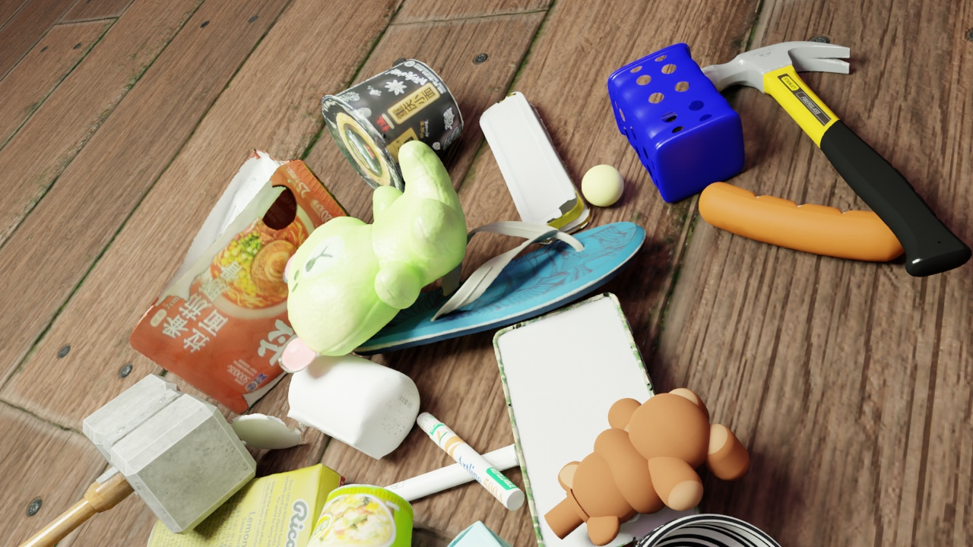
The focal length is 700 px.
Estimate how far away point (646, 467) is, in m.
0.419
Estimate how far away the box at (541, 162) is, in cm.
73.8
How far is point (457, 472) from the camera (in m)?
0.564
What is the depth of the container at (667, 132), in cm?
65.3
